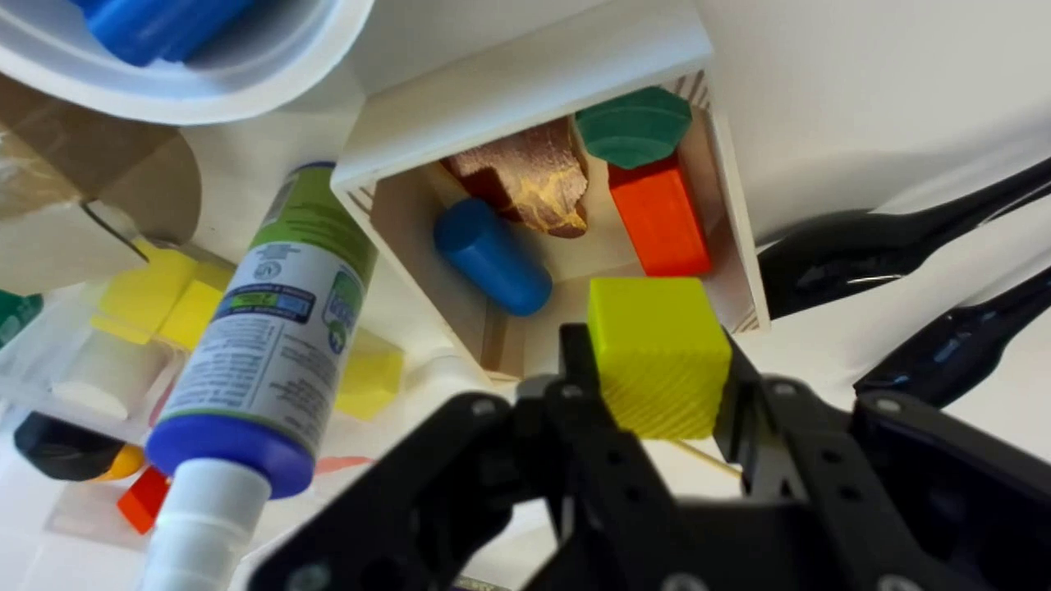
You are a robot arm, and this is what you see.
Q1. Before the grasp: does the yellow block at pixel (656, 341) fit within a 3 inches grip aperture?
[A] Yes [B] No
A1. [A] Yes

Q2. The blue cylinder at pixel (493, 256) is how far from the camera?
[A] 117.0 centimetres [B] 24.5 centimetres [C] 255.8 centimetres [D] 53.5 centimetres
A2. [B] 24.5 centimetres

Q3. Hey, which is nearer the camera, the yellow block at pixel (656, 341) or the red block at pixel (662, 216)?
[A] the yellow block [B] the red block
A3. [A] the yellow block

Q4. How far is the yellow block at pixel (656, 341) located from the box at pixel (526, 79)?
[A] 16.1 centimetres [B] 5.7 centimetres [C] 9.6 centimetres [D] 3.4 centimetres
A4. [C] 9.6 centimetres

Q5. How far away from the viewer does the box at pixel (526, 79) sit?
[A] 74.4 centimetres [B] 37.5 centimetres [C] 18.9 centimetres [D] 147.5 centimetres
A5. [C] 18.9 centimetres

